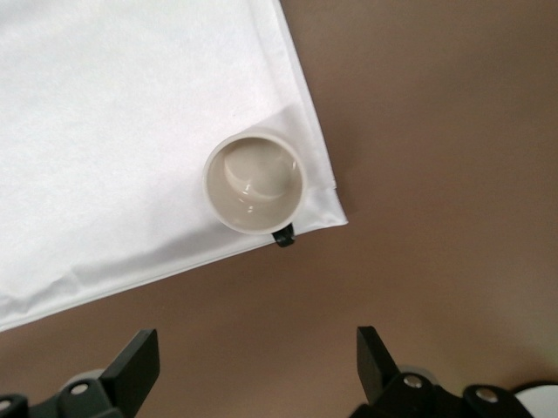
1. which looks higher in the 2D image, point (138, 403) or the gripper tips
The gripper tips
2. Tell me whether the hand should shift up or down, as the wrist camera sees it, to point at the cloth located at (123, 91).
Up
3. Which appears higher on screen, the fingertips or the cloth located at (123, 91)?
The cloth located at (123, 91)
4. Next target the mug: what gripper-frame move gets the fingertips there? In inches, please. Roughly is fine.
Left: 1 in, up: 3 in, forward: 9 in
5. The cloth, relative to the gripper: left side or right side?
Left
